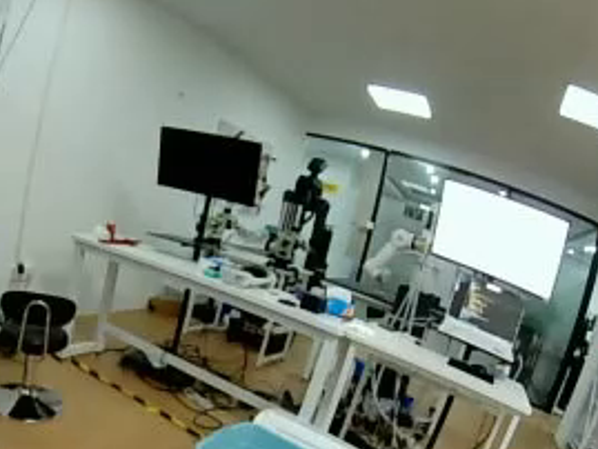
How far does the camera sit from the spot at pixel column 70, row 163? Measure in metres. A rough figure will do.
around 2.94 m

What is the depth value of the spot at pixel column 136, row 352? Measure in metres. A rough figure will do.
around 2.88 m

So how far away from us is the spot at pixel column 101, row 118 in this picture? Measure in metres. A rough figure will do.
around 3.14 m

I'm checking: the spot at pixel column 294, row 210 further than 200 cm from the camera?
yes

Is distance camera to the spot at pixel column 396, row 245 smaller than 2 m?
no

